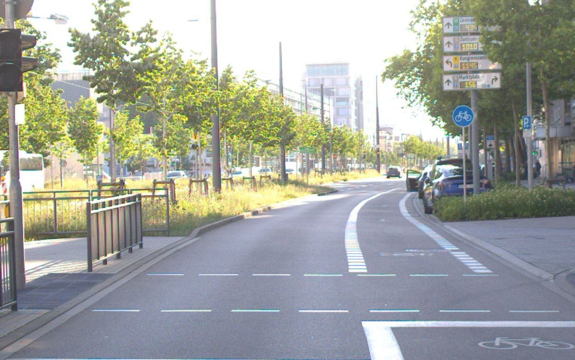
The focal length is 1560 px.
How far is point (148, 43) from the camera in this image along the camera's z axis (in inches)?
1365

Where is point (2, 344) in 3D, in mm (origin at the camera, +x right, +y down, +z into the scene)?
(-2343, 1344, 12854)

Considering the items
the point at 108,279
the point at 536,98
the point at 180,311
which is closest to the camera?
the point at 180,311

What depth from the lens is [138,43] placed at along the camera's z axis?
34603 millimetres

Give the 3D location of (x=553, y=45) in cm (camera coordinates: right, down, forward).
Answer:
(745, -373, 4361)

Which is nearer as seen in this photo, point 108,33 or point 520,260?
point 520,260

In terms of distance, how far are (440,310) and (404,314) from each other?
51 cm

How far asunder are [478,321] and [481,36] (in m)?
32.6

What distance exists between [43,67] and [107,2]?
16.1m

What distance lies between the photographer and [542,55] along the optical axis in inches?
1736

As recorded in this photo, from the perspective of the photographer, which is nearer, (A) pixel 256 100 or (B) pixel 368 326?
(B) pixel 368 326

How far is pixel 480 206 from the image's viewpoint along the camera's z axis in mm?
43256

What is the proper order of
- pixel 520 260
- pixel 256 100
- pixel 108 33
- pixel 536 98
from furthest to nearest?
pixel 256 100 → pixel 536 98 → pixel 108 33 → pixel 520 260

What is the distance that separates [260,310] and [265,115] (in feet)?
196

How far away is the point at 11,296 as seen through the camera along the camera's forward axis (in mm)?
15125

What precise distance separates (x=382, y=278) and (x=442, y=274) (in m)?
0.98

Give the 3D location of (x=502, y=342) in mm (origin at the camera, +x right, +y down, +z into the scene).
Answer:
(1795, 1347, 13025)

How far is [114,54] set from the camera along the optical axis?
112 feet

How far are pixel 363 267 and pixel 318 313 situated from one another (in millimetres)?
6511

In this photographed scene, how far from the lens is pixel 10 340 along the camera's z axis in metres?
13.2

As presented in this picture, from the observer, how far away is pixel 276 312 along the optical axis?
1579cm

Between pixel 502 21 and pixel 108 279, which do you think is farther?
pixel 502 21

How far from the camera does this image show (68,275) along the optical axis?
20.3 metres
